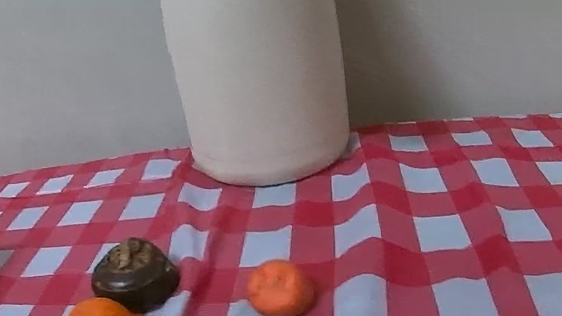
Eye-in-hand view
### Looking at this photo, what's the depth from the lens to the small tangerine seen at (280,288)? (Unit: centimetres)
Approximately 21.1 cm.

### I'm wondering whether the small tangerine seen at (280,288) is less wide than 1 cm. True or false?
False

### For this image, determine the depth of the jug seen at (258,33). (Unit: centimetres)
Approximately 27.1 cm.

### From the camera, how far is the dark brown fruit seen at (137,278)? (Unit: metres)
0.229 m, roughly.

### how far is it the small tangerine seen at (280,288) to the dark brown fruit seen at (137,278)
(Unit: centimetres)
Just about 7.4 cm.

